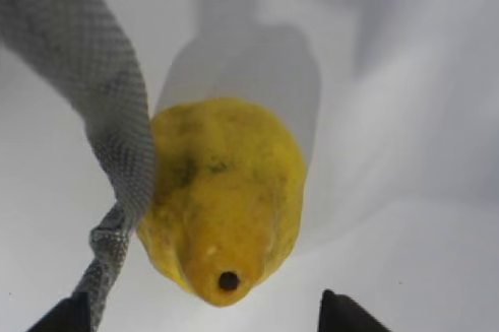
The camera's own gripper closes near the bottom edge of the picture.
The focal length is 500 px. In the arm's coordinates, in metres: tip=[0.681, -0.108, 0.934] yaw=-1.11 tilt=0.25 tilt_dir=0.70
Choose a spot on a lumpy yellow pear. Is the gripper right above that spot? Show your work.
Lumpy yellow pear: pixel (219, 228)
Going straight down, the gripper lands at: (204, 301)
Offset right in the image ≈ 0.004 m
Offset up in the image ≈ 0.020 m
Image right, in the arm's axes = (cos(yaw), sin(yaw)) = (cos(-1.11), sin(-1.11)) = (0.445, -0.896)
Image up, in the arm's axes = (-sin(yaw), cos(yaw)) = (0.896, 0.445)
Move = offset right × image right + offset up × image up = 0.004 × (0.445, -0.896) + 0.020 × (0.896, 0.445) = (0.020, 0.005) m
Target = tip + move = (0.681, -0.108) + (0.020, 0.005) = (0.701, -0.103) m
Distance to move = √(0.020² + 0.005²) = 0.021 m
Lined up (within 0.02 m)? 0.021 ≥ 0.02, so no
